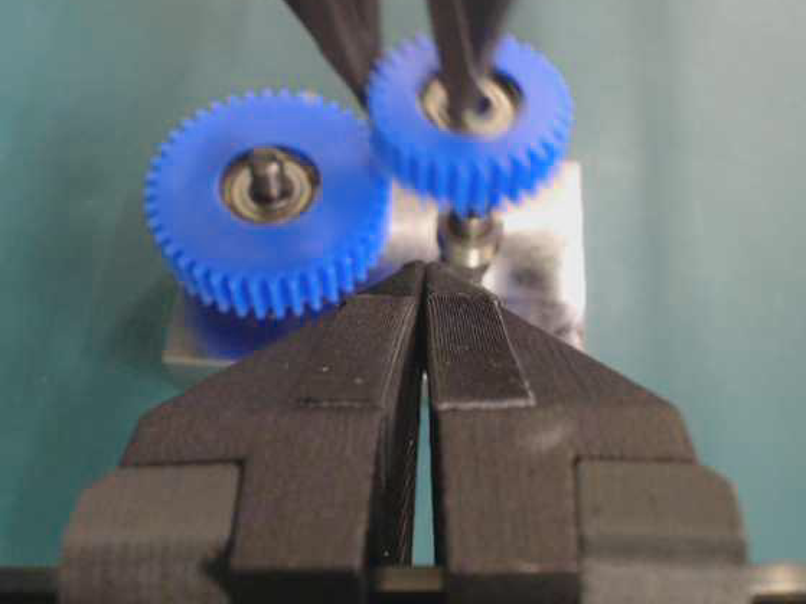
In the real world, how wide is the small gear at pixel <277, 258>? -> approx. 0.075 m
